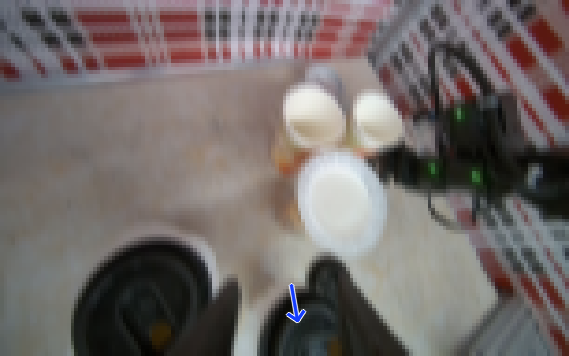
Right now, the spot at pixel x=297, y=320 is 10 centimeters from the gripper tips.
